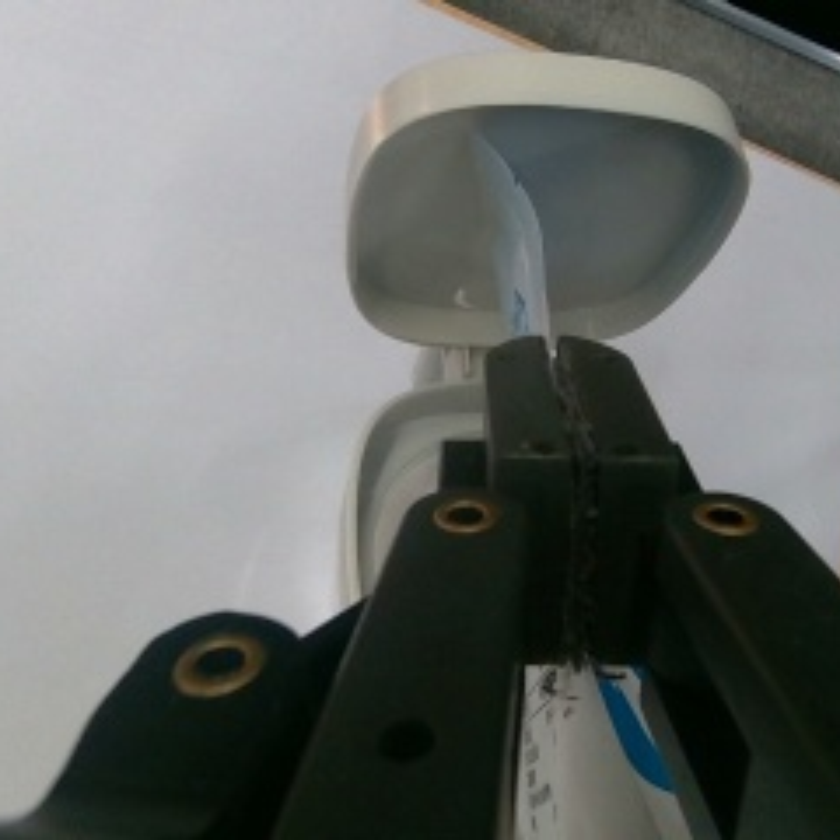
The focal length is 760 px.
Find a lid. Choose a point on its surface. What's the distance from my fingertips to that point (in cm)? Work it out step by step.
Where the fingertips would meet: at (568, 433), depth: about 11.2 cm
Lid: at (547, 183), depth: about 14.0 cm
Ahead = object depth - fingertip depth = 14.0 - 11.2 = 2.8 cm
Right of the fingertips: about -0.1 cm
Down from the fingertips: about -4.6 cm
Straight-line distance = sqrt(ahead^2 + right^2 + down^2) = sqrt(2.8^2 + (-0.1)^2 + (-4.6)^2) = 5.4 cm
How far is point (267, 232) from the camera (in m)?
0.302
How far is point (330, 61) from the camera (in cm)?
34.1
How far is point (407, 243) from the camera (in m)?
0.152
